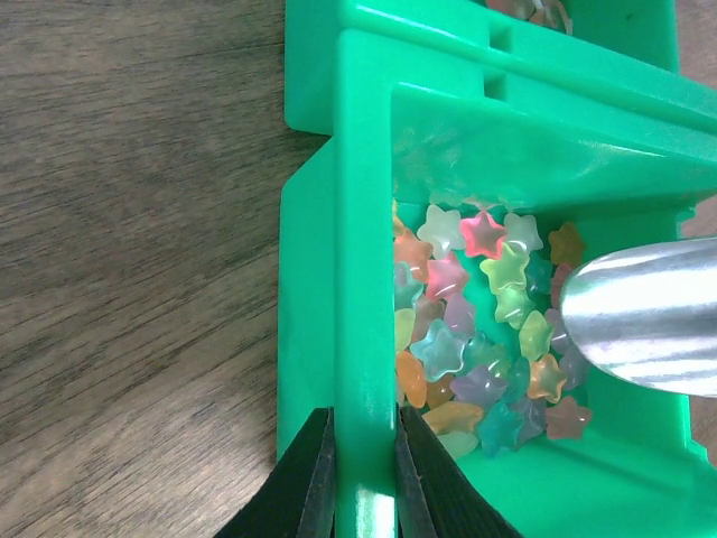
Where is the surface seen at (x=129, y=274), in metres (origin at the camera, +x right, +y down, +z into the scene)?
(-0.070, 0.000, 0.131)

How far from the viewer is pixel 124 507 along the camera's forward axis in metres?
0.127

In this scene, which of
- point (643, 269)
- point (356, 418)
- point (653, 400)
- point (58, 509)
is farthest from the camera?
point (653, 400)

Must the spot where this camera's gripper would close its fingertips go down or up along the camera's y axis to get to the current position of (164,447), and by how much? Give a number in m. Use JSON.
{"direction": "down", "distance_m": 0.019}

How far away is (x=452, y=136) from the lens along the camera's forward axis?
0.107 meters

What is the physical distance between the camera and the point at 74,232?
0.413ft

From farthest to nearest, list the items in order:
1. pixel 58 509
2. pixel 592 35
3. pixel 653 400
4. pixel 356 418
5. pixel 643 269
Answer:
pixel 592 35, pixel 653 400, pixel 643 269, pixel 58 509, pixel 356 418

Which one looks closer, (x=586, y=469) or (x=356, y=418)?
(x=356, y=418)

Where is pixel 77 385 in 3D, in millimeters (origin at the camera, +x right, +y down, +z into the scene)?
(-81, 32, 124)

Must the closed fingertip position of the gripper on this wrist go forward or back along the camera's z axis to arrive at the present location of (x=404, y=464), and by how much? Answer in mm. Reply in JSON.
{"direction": "back", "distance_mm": 27}

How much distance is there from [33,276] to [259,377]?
0.234ft

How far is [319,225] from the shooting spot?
10.7 cm

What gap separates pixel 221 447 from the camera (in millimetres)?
140

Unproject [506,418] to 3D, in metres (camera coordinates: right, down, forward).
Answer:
(0.055, 0.056, 0.168)

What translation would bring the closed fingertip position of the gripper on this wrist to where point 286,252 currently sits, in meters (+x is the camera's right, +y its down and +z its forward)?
(-0.024, -0.041, 0.042)

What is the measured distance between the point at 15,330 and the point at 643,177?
0.193 m

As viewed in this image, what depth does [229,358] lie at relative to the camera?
0.467 ft

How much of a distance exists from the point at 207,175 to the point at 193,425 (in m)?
0.080

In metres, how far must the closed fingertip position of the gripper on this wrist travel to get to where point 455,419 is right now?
0.075

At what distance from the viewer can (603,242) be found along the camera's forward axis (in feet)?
0.641

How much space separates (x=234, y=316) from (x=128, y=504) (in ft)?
0.205

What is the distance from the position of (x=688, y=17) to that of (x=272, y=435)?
338 mm

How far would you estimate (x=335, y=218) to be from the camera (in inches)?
3.07

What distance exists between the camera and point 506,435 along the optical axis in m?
0.167

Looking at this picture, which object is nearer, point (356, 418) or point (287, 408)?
point (356, 418)

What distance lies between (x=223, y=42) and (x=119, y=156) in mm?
53

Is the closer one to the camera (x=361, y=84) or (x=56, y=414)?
(x=361, y=84)
